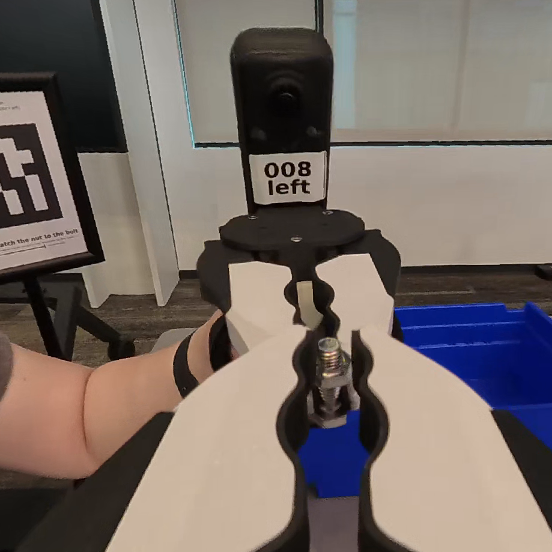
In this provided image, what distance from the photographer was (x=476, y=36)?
2.685m

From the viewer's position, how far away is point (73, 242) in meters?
0.953

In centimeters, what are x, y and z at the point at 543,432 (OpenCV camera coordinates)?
(23.3, 13.6, 37.5)

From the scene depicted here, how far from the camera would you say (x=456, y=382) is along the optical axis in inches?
3.81

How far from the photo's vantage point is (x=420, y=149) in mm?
2816

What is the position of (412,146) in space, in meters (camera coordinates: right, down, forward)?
(0.802, -0.699, 2.817)

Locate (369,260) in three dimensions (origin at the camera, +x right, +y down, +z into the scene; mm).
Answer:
(44, -5, 219)

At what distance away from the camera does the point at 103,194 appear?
2.793 m

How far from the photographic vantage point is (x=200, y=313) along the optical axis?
263.9 centimetres

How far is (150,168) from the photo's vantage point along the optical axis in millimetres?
2772

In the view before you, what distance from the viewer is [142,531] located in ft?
0.228

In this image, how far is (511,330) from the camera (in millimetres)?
561
